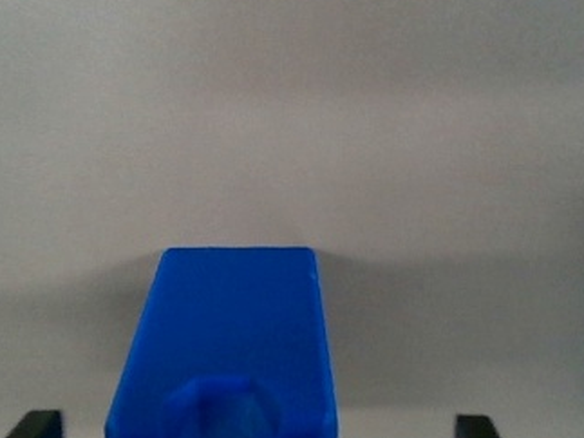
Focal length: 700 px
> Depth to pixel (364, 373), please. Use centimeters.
22.8 cm
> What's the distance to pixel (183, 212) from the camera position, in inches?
8.1 in
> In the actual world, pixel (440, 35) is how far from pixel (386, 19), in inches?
0.6 in
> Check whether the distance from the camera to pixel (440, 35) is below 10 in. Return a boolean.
true
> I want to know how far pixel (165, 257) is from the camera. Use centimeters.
20.2 cm
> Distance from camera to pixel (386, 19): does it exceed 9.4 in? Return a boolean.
false
